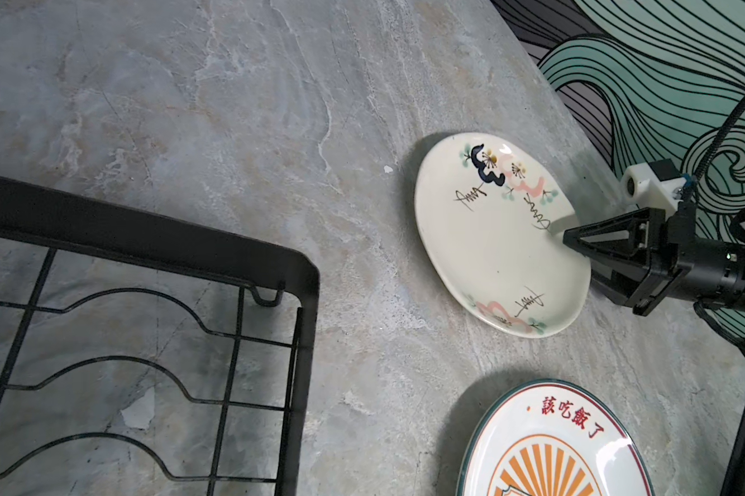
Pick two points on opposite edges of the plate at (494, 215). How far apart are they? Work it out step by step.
Actual size ≈ 20.0 cm
Opposite edges: (445, 138), (558, 331)
Apparent size = √((558 - 445)² + (331 - 138)²) = 224 px
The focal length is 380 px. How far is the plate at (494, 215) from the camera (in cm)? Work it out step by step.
Depth = focal length × actual size / apparent size = 380 × 20.0 / 224 = 33.9 cm
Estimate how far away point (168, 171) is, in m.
0.250
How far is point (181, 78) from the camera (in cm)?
27.4
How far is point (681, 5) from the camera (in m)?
0.437
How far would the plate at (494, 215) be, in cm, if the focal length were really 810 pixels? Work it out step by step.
Depth = focal length × actual size / apparent size = 810 × 20.0 / 224 = 72.3 cm
